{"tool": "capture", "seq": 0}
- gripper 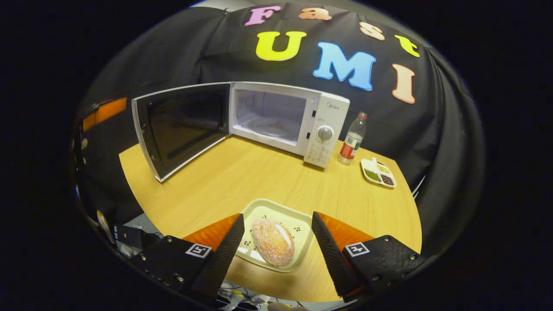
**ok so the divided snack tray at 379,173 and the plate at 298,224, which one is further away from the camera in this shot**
the divided snack tray

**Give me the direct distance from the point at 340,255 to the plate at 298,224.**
10.3 inches

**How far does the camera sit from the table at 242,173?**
17.8 inches

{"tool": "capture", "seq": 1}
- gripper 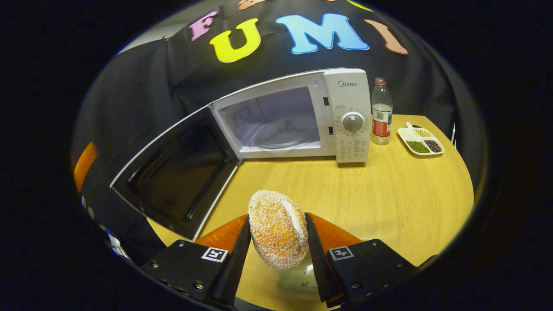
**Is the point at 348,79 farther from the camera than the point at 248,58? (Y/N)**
N

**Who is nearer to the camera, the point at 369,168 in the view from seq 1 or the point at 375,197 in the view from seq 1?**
the point at 375,197 in the view from seq 1

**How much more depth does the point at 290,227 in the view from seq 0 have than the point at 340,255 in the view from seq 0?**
9.1 inches

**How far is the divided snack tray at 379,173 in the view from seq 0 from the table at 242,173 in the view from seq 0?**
23.5 inches

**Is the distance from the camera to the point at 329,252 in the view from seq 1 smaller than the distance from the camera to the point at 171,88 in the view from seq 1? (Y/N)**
Y

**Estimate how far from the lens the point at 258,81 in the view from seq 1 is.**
25.3 inches

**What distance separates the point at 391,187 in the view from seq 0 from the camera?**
17.7 inches

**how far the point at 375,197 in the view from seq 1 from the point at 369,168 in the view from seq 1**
4.3 inches

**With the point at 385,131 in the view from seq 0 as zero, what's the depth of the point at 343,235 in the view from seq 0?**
-24.6 inches

